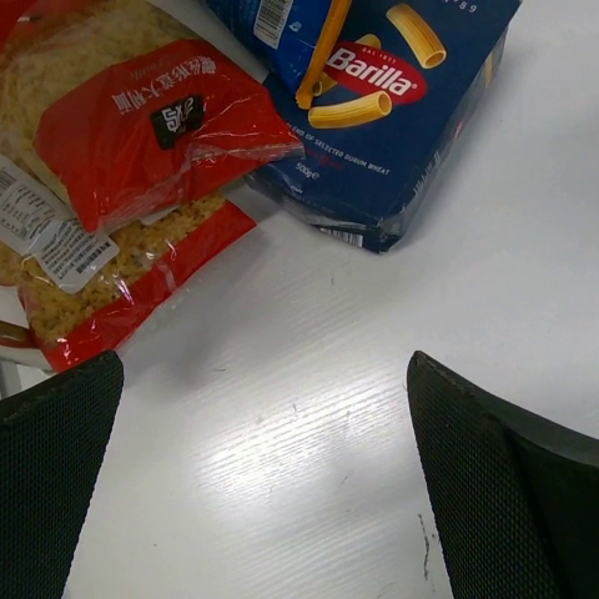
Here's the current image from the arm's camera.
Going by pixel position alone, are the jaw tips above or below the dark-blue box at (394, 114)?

below

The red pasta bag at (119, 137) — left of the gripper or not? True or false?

true

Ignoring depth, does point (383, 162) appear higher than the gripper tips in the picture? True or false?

true

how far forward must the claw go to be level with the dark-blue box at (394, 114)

around 24 cm

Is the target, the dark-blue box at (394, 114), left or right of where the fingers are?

right

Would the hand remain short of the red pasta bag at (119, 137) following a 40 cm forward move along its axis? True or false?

false

